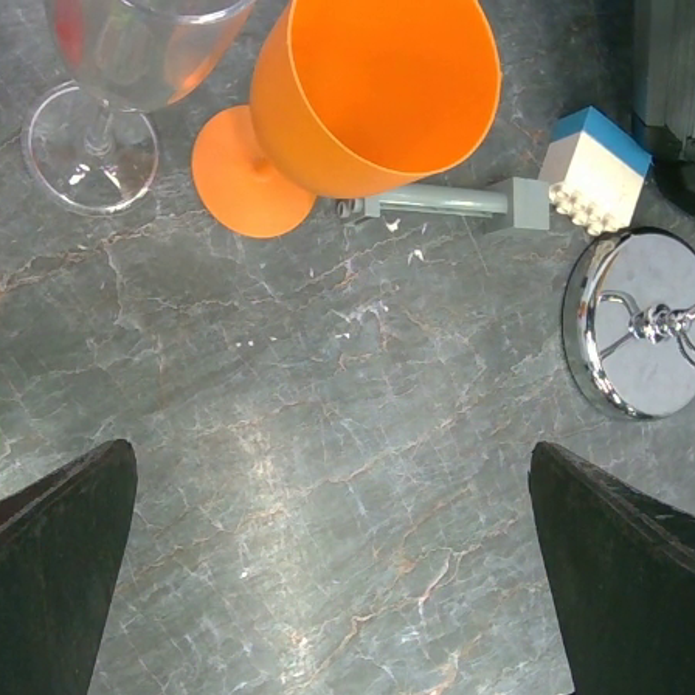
Question: After swapping the small block at (594, 160) with the orange goblet at (374, 86), is the orange goblet at (374, 86) on the right or left side of the small block at (594, 160), as seen by the camera?
Answer: Right.

Question: Suppose a toss meant for the small block at (594, 160) hit the orange goblet at (374, 86) instead. Did it go wide to the left or right of the target, as seen by the camera?
Answer: Left.

